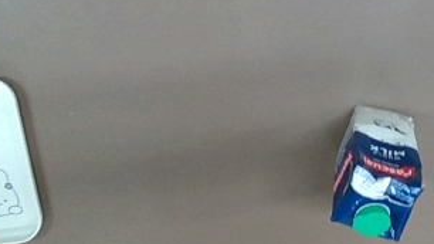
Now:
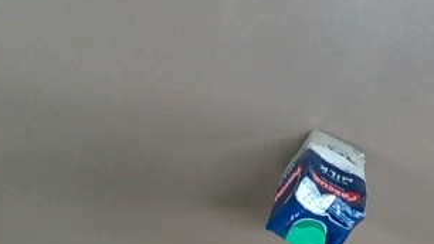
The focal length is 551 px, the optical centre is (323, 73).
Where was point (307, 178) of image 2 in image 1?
[358, 166]
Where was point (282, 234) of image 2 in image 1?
[349, 223]
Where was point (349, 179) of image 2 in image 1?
[401, 152]
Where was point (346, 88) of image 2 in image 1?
[379, 58]
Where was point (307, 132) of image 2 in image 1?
[350, 110]
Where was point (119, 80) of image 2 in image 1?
[160, 102]
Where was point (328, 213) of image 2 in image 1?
[387, 195]
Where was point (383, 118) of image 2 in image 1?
[423, 78]
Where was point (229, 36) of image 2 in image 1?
[252, 35]
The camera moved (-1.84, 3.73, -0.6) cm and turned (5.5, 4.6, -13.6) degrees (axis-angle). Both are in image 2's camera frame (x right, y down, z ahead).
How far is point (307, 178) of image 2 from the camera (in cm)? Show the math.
Match in image 1: (358, 166)
Lens distortion: small
With the camera's turn undone = (358, 166) rotated by (-5.5, -4.6, 13.6) degrees = (285, 221)
Parallax in y = 221 − 178 = 43 px
Pixels from centre = 221 − 73 = 148 px
Depth = (focal length × move down − pixels from centre × move ahead) / parallax = (551 × 3.73 − 148 × (-0.6)) / 43 = (2055.23 − (-88.8)) / 43 = 2144.03 / 43 = 49.9 cm
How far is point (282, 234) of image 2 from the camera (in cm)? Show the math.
Match in image 1: (349, 223)
Lens distortion: small
With the camera's turn undone = (349, 223) rotated by (-5.5, -4.6, 13.6) degrees = (262, 278)
Parallax in y = 278 − 234 = 44 px
Pixels from centre = 278 − 73 = 205 px
Depth = (focal length × move down − pixels from centre × move ahead) / parallax = (551 × 3.73 − 205 × (-0.6)) / 44 = (2055.23 − (-123)) / 44 = 2178.23 / 44 = 49.5 cm
